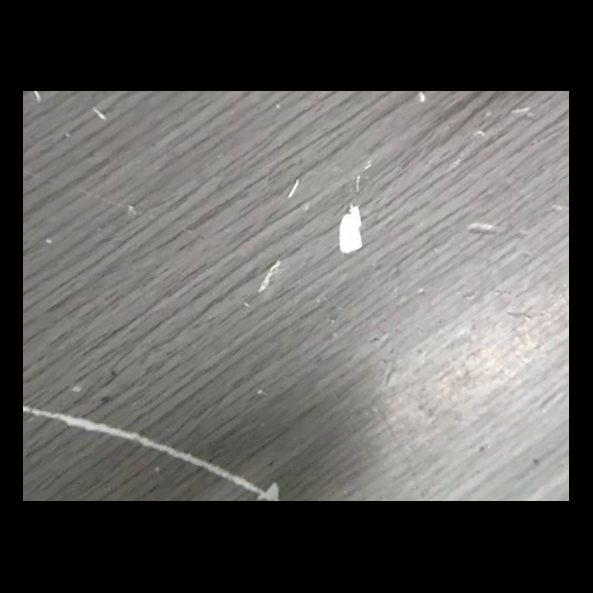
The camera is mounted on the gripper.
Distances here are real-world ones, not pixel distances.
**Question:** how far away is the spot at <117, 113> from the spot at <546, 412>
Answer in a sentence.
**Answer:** In the real scene, the spot at <546, 412> and the spot at <117, 113> are separated by 0.139 meters, point to point.

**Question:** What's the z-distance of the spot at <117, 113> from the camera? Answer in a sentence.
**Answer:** From the viewpoint of this photo, the spot at <117, 113> is 0.143 meters away.

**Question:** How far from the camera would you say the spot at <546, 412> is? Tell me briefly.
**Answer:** The spot at <546, 412> is at a depth of 0.160 meters.

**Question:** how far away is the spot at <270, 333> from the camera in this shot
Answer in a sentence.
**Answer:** Along the camera's viewing axis, the spot at <270, 333> is 0.150 meters out.

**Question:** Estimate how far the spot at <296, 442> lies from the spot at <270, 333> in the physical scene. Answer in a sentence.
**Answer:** The distance separating the spot at <270, 333> and the spot at <296, 442> is roughly 0.028 meters.

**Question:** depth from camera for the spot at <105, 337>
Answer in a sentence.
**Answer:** The distance between the lens and the spot at <105, 337> is 0.145 meters.

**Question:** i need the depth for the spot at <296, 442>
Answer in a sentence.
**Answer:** The camera is separated from the spot at <296, 442> by 0.152 meters.

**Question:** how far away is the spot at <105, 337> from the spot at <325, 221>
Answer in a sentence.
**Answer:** The straight-line distance between the spot at <325, 221> and the spot at <105, 337> is 0.065 meters.

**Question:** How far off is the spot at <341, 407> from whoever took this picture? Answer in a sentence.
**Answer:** The spot at <341, 407> has a depth from the camera of 0.153 meters.

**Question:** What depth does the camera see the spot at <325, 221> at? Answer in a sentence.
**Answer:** Relative to the camera, the spot at <325, 221> sits at a depth of 0.151 meters.

